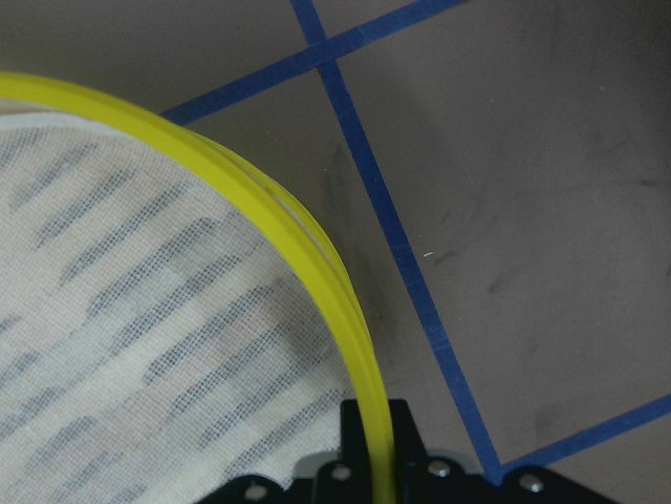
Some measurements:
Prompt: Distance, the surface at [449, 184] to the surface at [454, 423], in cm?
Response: 12.5

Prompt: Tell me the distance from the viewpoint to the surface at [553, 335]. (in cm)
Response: 25.2

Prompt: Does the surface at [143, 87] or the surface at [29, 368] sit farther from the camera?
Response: surface at [143, 87]

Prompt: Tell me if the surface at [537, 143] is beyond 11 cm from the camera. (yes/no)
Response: yes

